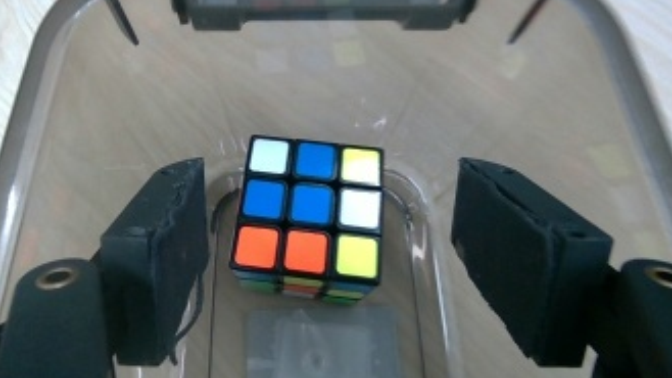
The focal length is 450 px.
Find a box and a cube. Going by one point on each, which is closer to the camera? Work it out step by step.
Box: at (21, 180), depth: about 10.5 cm
Cube: at (309, 221), depth: about 16.8 cm
Depths: 10.5 < 16.8
Answer: box
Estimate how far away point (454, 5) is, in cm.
14.5
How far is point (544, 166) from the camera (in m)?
0.25
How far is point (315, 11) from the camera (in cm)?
15.1
